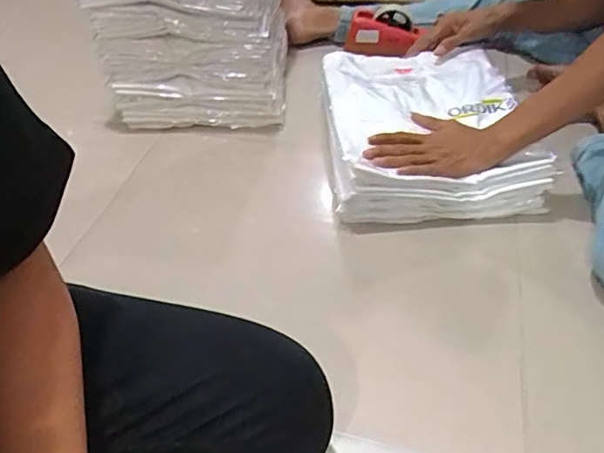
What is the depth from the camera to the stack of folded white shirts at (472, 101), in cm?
86.5
